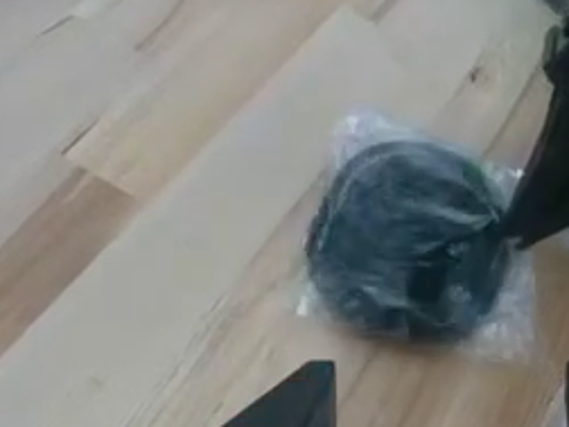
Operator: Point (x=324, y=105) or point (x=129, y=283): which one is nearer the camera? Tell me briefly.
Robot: Point (x=129, y=283) is closer.
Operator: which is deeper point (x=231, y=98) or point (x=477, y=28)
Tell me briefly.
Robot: Point (x=477, y=28), I'd say.
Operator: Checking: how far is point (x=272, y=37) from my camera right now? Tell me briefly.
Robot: I'd estimate 13.4 inches.
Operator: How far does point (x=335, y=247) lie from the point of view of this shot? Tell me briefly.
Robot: Roughly 10.6 inches from the viewpoint.
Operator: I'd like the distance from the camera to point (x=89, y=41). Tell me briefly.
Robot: It's about 12.9 inches away.
